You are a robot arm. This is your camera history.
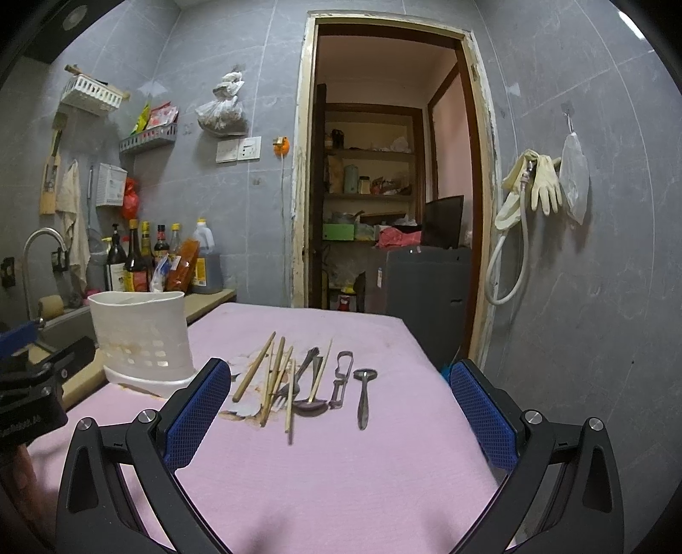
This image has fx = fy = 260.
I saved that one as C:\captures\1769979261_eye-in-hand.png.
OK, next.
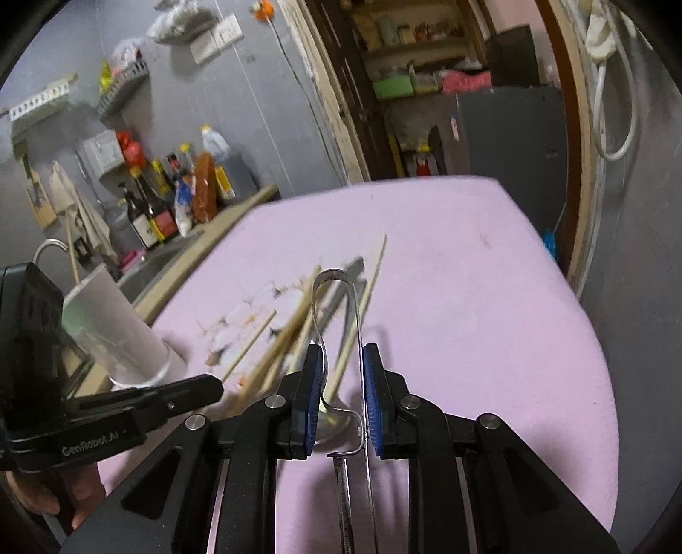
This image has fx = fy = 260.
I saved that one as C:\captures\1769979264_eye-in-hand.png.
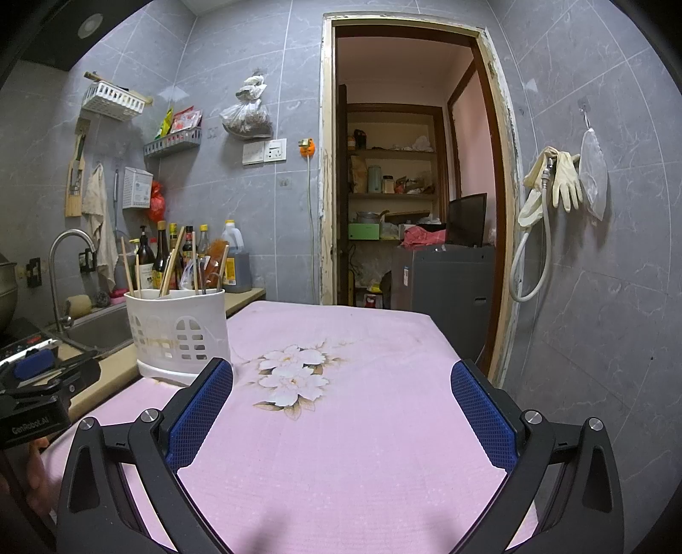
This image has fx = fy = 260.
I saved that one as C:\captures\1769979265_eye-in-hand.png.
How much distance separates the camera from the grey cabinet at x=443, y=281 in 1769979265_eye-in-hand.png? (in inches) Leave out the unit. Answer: 48.3
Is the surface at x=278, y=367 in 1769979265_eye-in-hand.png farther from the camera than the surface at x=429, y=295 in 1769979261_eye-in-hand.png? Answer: no
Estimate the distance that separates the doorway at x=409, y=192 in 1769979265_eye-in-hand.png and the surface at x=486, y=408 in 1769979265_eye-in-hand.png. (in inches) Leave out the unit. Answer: 85.9
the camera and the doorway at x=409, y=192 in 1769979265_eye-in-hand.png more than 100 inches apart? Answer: no
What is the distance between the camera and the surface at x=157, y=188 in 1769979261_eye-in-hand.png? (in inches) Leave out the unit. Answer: 32.4
